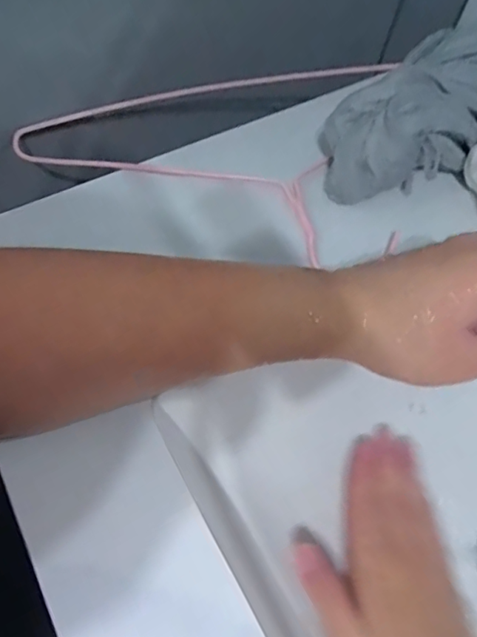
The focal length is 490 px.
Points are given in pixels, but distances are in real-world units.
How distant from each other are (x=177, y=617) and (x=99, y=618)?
0.04 metres

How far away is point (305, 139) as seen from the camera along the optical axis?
45.3 centimetres

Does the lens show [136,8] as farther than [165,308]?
Yes

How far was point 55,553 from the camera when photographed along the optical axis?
0.24 metres

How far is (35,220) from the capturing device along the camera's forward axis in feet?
1.18

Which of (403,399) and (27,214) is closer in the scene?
(27,214)

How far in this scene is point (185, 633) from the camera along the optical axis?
0.24m

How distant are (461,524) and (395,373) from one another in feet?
0.71

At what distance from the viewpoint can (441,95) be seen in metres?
0.36

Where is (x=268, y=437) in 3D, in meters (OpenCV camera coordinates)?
(0.021, 0.088, 0.353)

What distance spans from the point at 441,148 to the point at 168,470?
0.30 metres

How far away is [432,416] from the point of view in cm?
42.4

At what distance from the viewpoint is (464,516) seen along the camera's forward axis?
411mm

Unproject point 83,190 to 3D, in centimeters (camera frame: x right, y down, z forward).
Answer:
(-12.0, -9.8, 37.5)

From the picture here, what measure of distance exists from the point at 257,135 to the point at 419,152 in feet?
0.47

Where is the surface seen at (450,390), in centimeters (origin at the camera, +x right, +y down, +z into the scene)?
(17.9, 6.3, 43.0)

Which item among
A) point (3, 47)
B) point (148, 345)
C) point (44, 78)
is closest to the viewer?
point (148, 345)

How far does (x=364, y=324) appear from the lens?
0.874 feet

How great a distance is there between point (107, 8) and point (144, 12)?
4.5cm

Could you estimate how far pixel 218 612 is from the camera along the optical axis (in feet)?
0.81

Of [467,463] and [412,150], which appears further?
[467,463]

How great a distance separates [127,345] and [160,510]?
97mm

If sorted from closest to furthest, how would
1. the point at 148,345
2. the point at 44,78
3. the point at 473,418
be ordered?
the point at 148,345 → the point at 44,78 → the point at 473,418
